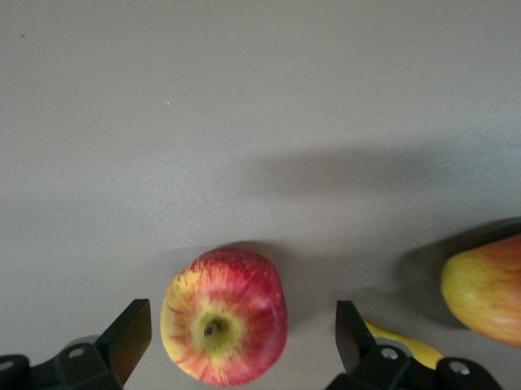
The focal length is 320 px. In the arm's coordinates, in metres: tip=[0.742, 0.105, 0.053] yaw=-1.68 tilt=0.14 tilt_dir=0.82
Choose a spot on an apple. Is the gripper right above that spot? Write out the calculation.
Apple: at (224, 327)
Spot straight below the gripper: (243, 317)
Gap right in the image ≈ -0.009 m
Gap up in the image ≈ -0.003 m
Image right, in the arm's axes = (cos(yaw), sin(yaw)) = (cos(-1.68), sin(-1.68)) = (-0.109, -0.994)
Image up, in the arm's axes = (-sin(yaw), cos(yaw)) = (0.994, -0.109)
Move = gap right · image right + gap up · image up = -0.009 · (-0.109, -0.994) + (-0.003) · (0.994, -0.109) = (-0.002, 0.009) m
Target = tip + move = (0.742, 0.105) + (-0.002, 0.009) = (0.740, 0.114) m
Distance to move = √((-0.002)² + 0.009²) = 0.009 m
Lined up (within 0.02 m)? 0.009 < 0.02, so yes
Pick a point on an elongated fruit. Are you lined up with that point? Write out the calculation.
Elongated fruit: at (484, 289)
Spot straight below the gripper: (243, 317)
Gap right in the image ≈ 0.124 m
Gap up in the image ≈ 0.013 m
Image right, in the arm's axes = (cos(yaw), sin(yaw)) = (cos(-1.68), sin(-1.68)) = (-0.109, -0.994)
Image up, in the arm's axes = (-sin(yaw), cos(yaw)) = (0.994, -0.109)
Move = gap right · image right + gap up · image up = 0.124 · (-0.109, -0.994) + 0.013 · (0.994, -0.109) = (-0.001, -0.125) m
Target = tip + move = (0.742, 0.105) + (-0.001, -0.125) = (0.741, -0.020) m
Distance to move = √((-0.001)² + (-0.125)²) = 0.125 m
Lined up (within 0.02 m)? 0.125 ≥ 0.02, so no
